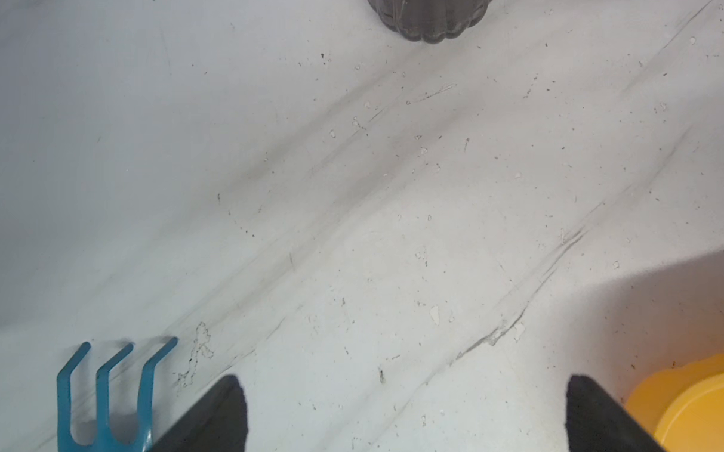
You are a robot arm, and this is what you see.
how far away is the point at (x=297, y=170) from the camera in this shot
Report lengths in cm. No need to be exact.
31 cm.
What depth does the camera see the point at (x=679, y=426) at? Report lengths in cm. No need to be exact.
24 cm.
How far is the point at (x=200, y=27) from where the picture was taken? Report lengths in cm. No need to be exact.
34 cm.
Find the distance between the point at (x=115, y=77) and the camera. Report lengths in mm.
349 mm.
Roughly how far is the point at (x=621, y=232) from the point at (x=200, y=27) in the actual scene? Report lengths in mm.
357 mm.
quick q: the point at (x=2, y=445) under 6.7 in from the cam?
No.
